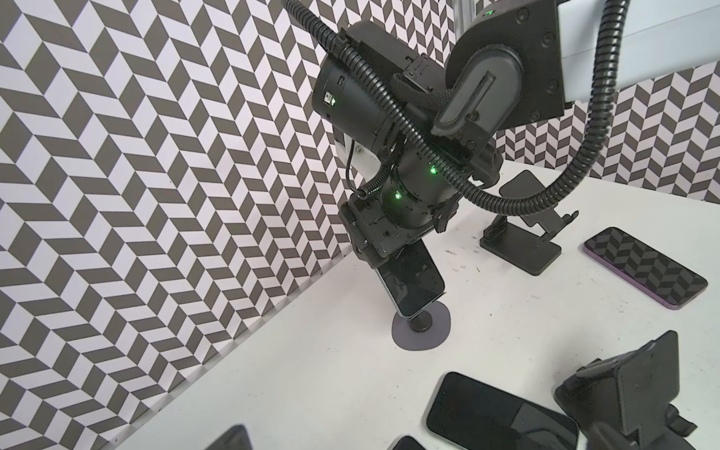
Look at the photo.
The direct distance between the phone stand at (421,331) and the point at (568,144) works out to 52.5 cm.
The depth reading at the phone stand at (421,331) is 44.4 cm.
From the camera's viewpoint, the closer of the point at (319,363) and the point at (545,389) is the point at (545,389).
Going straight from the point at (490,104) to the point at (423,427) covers 32.1 cm.
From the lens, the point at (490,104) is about 17.8 cm away.
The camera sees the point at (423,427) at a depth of 35.3 cm.
